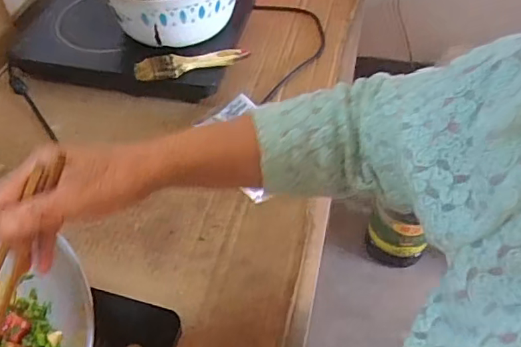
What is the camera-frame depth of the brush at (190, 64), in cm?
75.8
